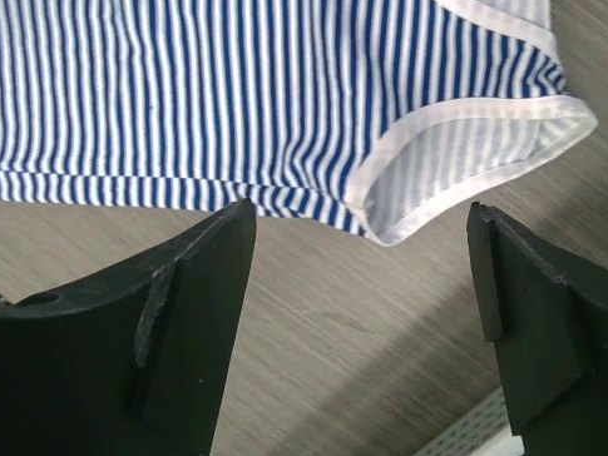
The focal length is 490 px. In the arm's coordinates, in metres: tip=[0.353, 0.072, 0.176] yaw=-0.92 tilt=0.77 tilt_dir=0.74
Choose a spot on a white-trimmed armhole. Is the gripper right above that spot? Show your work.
White-trimmed armhole: pixel (470, 125)
Going straight down, the gripper lands at: (387, 164)
Offset right in the image ~ 0.048 m
Offset up in the image ~ 0.021 m
Image right, in the arm's axes = (cos(yaw), sin(yaw)) = (cos(-0.92), sin(-0.92)) = (0.606, -0.796)
Image up, in the arm's axes = (-sin(yaw), cos(yaw)) = (0.796, 0.606)
Move = offset right * image right + offset up * image up = 0.048 * (0.606, -0.796) + 0.021 * (0.796, 0.606) = (0.046, -0.025) m
Target = tip + move = (0.353, 0.072) + (0.046, -0.025) = (0.399, 0.047) m
Distance to move = sqrt(0.046**2 + (-0.025)**2) = 0.052 m
Lined up (within 0.02 m)? 0.052 >= 0.02, so no
